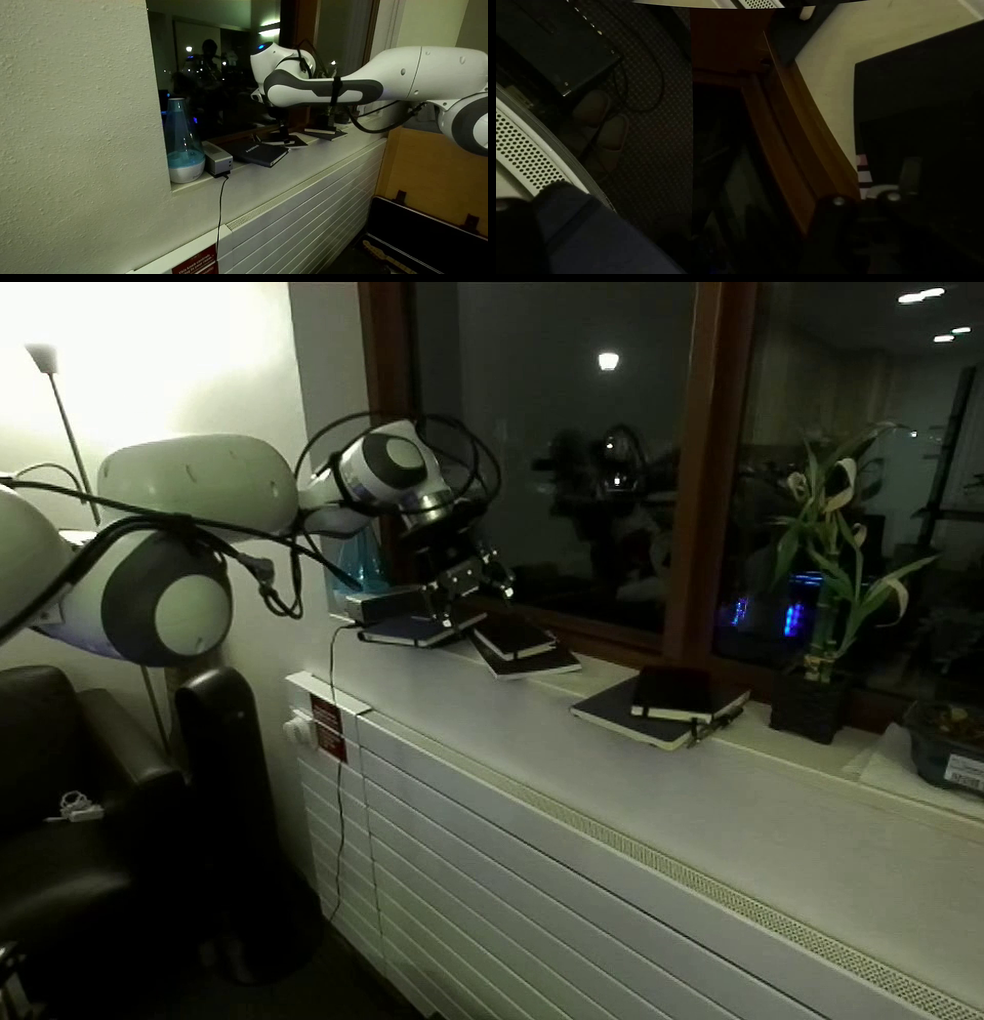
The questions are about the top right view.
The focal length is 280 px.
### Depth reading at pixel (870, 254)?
roughly 84 millimeters

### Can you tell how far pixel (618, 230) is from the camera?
roughly 92 millimeters

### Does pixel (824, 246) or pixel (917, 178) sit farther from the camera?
pixel (917, 178)

